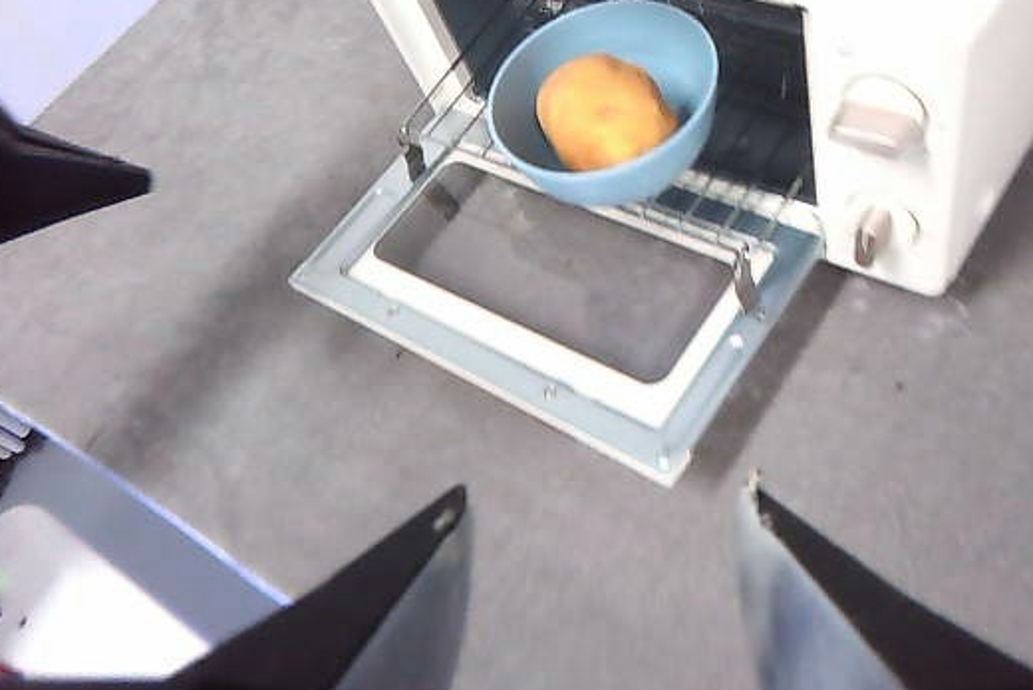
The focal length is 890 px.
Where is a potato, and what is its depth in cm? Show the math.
Location: (604, 114)
Opposite edges: (551, 140), (652, 79)
Span in the image = sqrt((652 - 551)^2 + (140 - 79)^2) = 118 px
Real span: about 5.9 cm
Depth = focal length * real span / span in the image = 890 * 5.9 / 118 = 44.5 cm
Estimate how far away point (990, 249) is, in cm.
50.0
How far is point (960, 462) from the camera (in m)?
0.444
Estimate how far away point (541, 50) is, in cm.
48.5
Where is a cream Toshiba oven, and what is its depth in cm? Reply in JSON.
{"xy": [896, 10], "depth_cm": 32.8}
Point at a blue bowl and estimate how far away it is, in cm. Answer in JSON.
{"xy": [650, 34], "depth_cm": 46.2}
